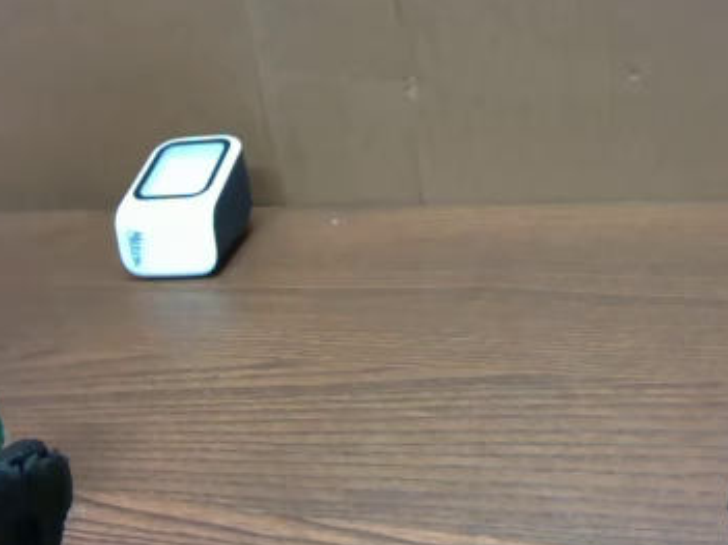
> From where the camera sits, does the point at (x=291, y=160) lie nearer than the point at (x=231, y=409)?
Nope.
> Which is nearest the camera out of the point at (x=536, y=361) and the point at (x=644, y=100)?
The point at (x=536, y=361).
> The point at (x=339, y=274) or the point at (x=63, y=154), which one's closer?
The point at (x=339, y=274).
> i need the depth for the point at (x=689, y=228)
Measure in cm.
Roughly 52.5 cm.
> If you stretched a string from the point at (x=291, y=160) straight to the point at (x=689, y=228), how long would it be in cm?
Roughly 37.6 cm.
